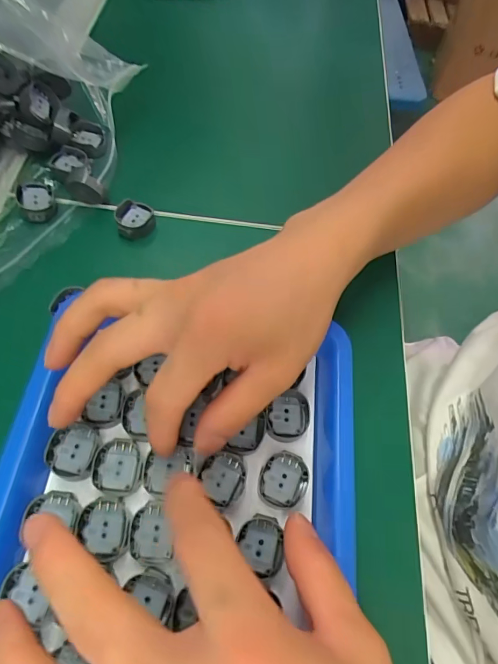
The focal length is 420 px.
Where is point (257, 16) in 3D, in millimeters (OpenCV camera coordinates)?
(11, -391, 523)

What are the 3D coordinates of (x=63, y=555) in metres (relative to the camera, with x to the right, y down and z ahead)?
(-0.067, 0.080, 0.151)

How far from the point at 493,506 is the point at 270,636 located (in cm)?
17.9

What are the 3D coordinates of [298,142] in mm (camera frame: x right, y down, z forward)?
(93, -359, 796)

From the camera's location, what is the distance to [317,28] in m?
0.564

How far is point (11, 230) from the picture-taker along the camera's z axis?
11.89 inches

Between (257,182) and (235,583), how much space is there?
835mm

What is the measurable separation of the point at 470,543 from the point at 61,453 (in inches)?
9.65

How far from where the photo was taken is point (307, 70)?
64.1 centimetres

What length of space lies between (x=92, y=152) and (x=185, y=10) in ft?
0.987

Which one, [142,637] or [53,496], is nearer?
[142,637]

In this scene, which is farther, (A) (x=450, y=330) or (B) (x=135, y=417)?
(A) (x=450, y=330)

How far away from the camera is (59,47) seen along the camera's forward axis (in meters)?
0.308

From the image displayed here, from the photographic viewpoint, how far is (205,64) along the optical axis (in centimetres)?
60.0

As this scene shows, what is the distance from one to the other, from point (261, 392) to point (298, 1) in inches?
21.34

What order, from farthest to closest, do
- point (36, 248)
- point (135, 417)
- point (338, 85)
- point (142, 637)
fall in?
1. point (338, 85)
2. point (36, 248)
3. point (135, 417)
4. point (142, 637)

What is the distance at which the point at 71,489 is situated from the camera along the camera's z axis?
21.9 centimetres

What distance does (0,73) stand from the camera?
12.26 inches

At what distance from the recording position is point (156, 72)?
608mm

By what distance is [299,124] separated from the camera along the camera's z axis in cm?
75.8

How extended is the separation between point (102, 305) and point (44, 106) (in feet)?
0.708

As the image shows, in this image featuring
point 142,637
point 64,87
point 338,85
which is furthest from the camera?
point 338,85

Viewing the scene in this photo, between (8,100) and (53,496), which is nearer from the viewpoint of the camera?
(53,496)
